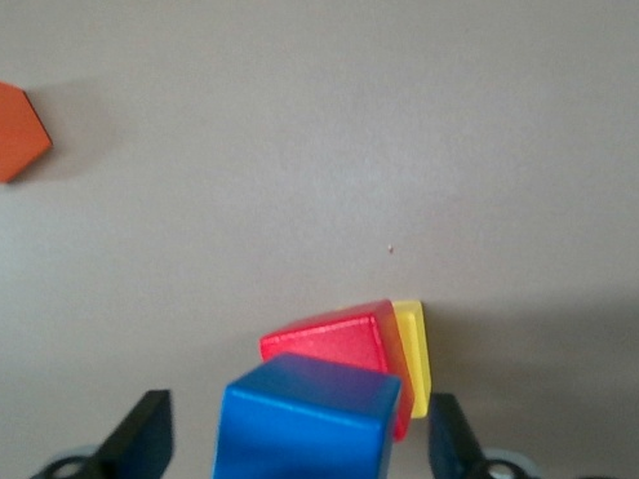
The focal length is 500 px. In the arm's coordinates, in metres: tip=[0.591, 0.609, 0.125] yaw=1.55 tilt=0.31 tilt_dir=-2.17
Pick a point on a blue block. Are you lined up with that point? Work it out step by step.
Blue block: at (305, 426)
Going straight down, the gripper lands at: (306, 411)
Offset right in the picture ≈ 0.008 m
Offset up in the picture ≈ 0.003 m
Picture right, in the arm's axes = (cos(yaw), sin(yaw)) = (cos(1.55), sin(1.55)) = (0.021, 1.000)
Picture up, in the arm's axes = (-sin(yaw), cos(yaw)) = (-1.000, 0.021)
Move = offset right · picture right + offset up · picture up = 0.008 · (0.021, 1.000) + 0.003 · (-1.000, 0.021) = (-0.003, 0.008) m
Goal = tip + move = (0.591, 0.609) + (-0.003, 0.008) = (0.588, 0.617) m
Distance to move = √((-0.003)² + 0.008²) = 0.009 m
Lined up (within 0.02 m)? 0.009 < 0.02, so yes
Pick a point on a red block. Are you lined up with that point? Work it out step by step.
Red block: at (356, 336)
Going straight down, the gripper lands at: (306, 411)
Offset right in the picture ≈ 0.011 m
Offset up in the picture ≈ 0.020 m
Picture right, in the arm's axes = (cos(yaw), sin(yaw)) = (cos(1.55), sin(1.55)) = (0.021, 1.000)
Picture up, in the arm's axes = (-sin(yaw), cos(yaw)) = (-1.000, 0.021)
Move = offset right · picture right + offset up · picture up = 0.011 · (0.021, 1.000) + 0.020 · (-1.000, 0.021) = (-0.020, 0.011) m
Goal = tip + move = (0.591, 0.609) + (-0.020, 0.011) = (0.571, 0.620) m
Distance to move = √((-0.020)² + 0.011²) = 0.023 m
Lined up (within 0.02 m)? 0.023 ≥ 0.02, so no
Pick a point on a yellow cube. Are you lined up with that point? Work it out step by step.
Yellow cube: at (408, 310)
Going straight down, the gripper lands at: (306, 411)
Offset right in the picture ≈ 0.023 m
Offset up in the picture ≈ 0.024 m
Picture right, in the arm's axes = (cos(yaw), sin(yaw)) = (cos(1.55), sin(1.55)) = (0.021, 1.000)
Picture up, in the arm's axes = (-sin(yaw), cos(yaw)) = (-1.000, 0.021)
Move = offset right · picture right + offset up · picture up = 0.023 · (0.021, 1.000) + 0.024 · (-1.000, 0.021) = (-0.024, 0.024) m
Goal = tip + move = (0.591, 0.609) + (-0.024, 0.024) = (0.567, 0.633) m
Distance to move = √((-0.024)² + 0.024²) = 0.034 m
Lined up (within 0.02 m)? 0.034 ≥ 0.02, so no
